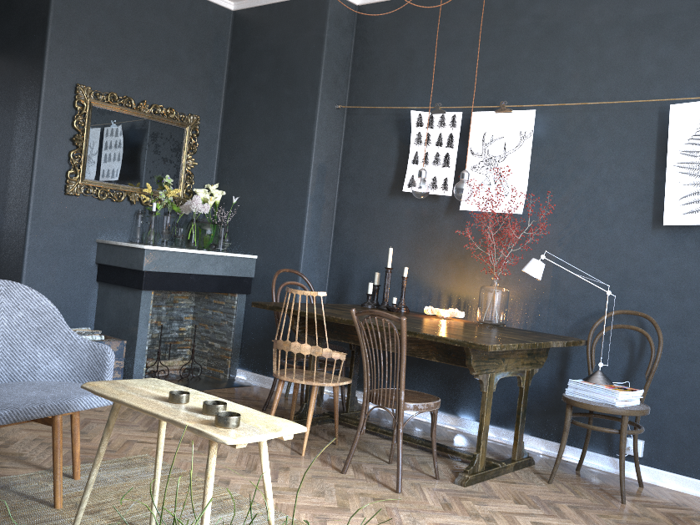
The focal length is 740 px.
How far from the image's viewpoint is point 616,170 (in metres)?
4.23

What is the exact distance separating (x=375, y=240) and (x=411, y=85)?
3.73 feet

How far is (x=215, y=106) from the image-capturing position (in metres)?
6.09

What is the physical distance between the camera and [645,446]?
4.02 meters

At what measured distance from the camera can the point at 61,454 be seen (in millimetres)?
2815

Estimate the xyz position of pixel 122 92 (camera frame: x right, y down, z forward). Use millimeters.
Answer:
(-1657, -1240, 5461)

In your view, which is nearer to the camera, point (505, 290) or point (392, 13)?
point (505, 290)

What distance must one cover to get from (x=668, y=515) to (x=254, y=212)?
3637 millimetres

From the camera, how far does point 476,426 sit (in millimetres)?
4700

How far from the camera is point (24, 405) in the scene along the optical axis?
2.67 meters

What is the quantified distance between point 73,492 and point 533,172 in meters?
3.12

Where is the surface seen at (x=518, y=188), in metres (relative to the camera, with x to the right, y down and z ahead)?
(1.04, -0.46, 4.53)

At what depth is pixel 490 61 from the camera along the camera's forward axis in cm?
483

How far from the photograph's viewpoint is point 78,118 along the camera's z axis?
204 inches

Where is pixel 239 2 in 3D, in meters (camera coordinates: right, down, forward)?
(-0.89, -2.10, 6.04)

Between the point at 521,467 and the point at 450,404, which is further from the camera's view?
the point at 450,404

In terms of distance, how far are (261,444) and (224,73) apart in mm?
4499

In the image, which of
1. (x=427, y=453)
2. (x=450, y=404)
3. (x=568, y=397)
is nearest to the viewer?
(x=568, y=397)

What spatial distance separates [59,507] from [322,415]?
2.02 meters

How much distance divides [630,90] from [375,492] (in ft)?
8.73

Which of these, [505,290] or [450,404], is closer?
[505,290]

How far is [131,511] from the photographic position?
2.84m

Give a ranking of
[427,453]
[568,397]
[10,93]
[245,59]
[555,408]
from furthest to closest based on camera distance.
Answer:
1. [245,59]
2. [10,93]
3. [555,408]
4. [427,453]
5. [568,397]
